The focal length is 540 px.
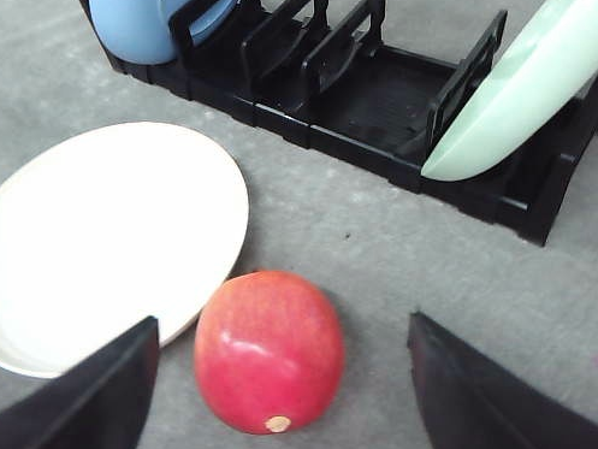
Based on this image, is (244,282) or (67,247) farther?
(67,247)

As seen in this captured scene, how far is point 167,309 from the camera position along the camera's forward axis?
0.34 m

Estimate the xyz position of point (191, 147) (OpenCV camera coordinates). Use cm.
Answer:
(-8.0, -5.8, 40.2)

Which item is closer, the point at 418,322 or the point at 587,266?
the point at 418,322

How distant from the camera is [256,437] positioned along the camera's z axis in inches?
11.67

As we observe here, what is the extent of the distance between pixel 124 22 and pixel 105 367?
0.33 metres

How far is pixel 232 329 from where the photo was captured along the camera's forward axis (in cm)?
25.5

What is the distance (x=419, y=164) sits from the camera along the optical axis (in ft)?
1.17

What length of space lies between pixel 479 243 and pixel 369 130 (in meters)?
0.12

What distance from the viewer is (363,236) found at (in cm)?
35.9

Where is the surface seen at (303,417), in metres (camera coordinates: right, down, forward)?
(0.002, 0.091, 0.262)

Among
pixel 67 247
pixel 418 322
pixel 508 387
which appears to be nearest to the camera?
pixel 508 387

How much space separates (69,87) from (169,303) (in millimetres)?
268

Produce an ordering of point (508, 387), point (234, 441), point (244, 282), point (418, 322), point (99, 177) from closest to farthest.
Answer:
1. point (508, 387)
2. point (418, 322)
3. point (244, 282)
4. point (234, 441)
5. point (99, 177)

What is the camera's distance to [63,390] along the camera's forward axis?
9.0cm

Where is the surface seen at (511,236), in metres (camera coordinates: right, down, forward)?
(0.132, 0.007, 0.344)

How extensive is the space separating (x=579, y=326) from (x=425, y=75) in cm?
21.7

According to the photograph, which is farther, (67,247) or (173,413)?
(67,247)

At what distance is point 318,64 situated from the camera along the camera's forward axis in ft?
1.19

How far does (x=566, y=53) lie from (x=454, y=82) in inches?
4.25

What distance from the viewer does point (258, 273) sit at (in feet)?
0.92

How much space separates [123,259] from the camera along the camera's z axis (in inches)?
14.85

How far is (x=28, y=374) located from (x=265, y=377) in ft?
0.50
